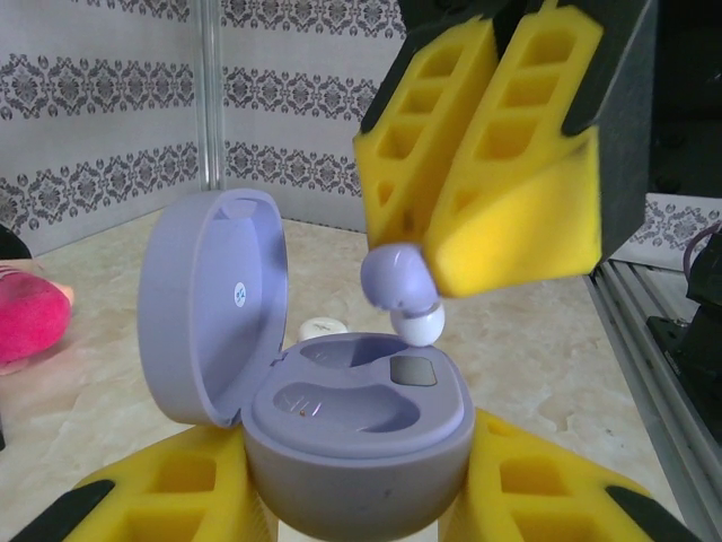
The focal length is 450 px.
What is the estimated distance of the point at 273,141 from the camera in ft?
2.735

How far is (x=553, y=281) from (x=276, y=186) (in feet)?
1.730

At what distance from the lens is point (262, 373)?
93 millimetres

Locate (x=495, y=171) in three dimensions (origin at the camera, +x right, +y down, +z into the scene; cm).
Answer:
(2.8, -2.0, 8.6)

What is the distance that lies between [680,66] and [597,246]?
0.058 meters

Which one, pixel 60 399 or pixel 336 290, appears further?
pixel 336 290

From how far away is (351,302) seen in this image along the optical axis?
53.1cm

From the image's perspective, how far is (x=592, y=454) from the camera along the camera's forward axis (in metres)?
0.339

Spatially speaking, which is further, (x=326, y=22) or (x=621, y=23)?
(x=326, y=22)

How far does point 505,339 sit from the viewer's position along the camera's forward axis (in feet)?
1.581

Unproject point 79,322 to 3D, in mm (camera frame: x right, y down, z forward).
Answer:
(-275, 48, 442)

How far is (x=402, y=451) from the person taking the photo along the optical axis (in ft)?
0.200

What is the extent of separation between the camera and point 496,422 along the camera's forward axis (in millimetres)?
82

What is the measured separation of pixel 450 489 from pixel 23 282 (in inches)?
16.94

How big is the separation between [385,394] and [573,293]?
60.5 cm

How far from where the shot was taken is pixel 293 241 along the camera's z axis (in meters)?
0.697

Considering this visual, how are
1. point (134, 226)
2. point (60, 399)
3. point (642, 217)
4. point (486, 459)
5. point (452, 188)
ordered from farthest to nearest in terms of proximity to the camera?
point (134, 226) → point (60, 399) → point (642, 217) → point (452, 188) → point (486, 459)

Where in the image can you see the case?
(361, 424)
